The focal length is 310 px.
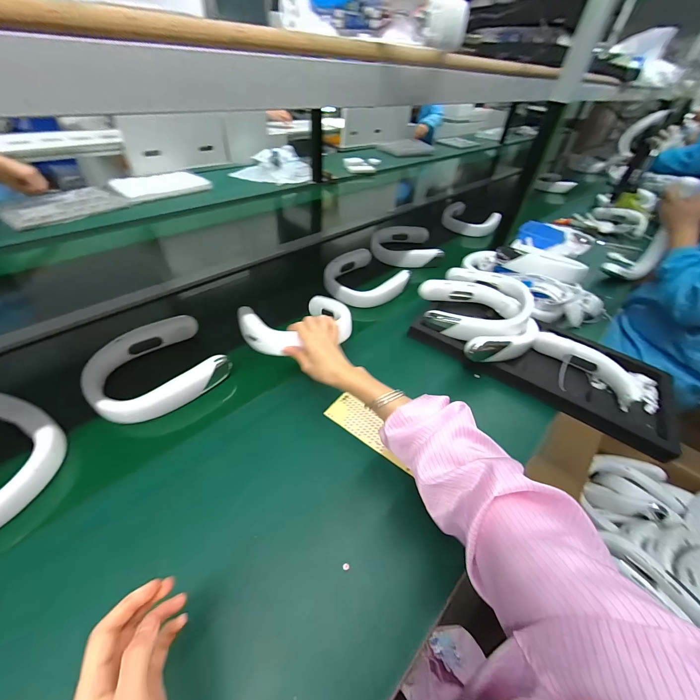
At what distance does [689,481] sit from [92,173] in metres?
2.991

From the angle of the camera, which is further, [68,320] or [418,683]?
[68,320]

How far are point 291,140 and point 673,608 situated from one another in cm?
217.7

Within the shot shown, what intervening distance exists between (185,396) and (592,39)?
1.117 metres

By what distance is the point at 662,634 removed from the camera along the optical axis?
0.170m

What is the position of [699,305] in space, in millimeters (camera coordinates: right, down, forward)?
(838, -108, 737)

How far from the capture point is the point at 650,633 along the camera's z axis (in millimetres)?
171

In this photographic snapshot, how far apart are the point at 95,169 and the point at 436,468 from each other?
2.308 metres

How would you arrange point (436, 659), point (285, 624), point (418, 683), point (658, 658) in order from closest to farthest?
point (658, 658)
point (285, 624)
point (418, 683)
point (436, 659)

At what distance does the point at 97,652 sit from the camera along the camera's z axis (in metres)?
0.221

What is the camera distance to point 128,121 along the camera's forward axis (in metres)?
1.160

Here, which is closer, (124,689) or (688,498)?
(124,689)

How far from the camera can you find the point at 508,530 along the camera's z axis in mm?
260

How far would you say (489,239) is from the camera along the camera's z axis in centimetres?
111.5

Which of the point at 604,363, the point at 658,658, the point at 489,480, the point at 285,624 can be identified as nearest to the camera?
the point at 658,658

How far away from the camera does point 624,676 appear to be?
16.0 cm

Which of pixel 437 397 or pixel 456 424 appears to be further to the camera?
pixel 437 397

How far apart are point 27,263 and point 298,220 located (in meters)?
1.452

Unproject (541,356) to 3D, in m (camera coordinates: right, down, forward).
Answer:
(0.388, 0.013, 0.624)

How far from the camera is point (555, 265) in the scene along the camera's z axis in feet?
2.739

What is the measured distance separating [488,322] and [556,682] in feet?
1.701

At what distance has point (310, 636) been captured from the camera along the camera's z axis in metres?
0.326

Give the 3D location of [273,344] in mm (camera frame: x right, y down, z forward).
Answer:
(-124, -9, 497)
